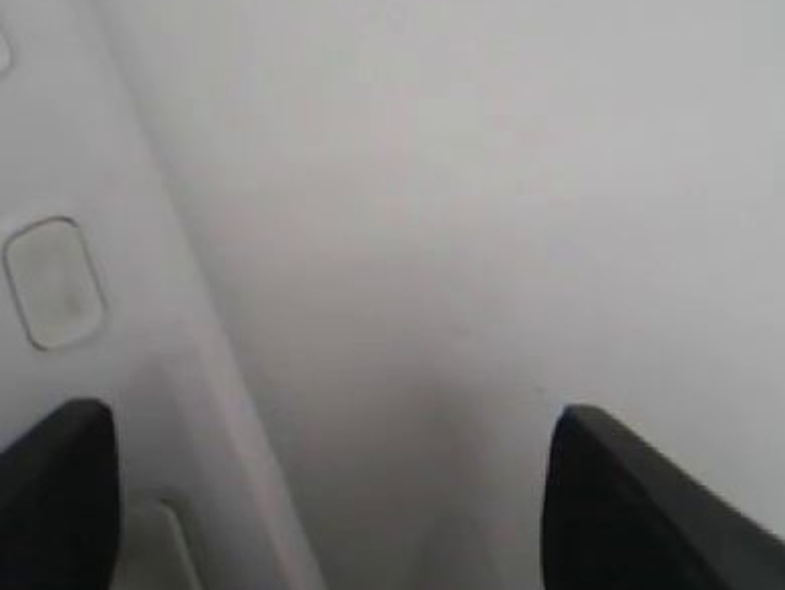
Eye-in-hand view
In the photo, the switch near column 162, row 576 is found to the left of the gripper.
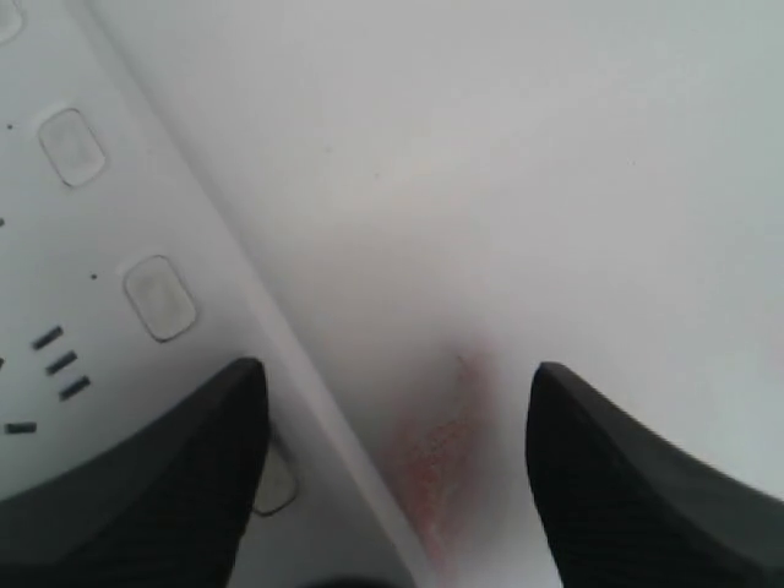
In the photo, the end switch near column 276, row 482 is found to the left of the gripper.
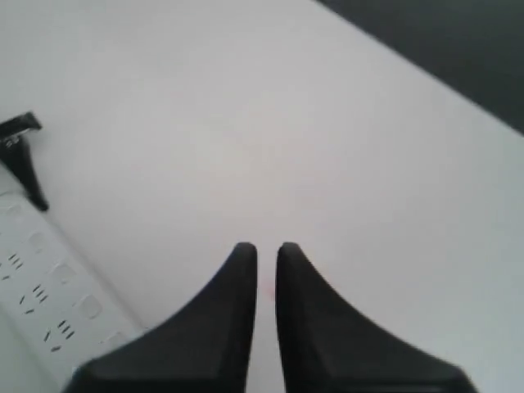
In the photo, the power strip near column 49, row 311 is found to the left of the gripper.
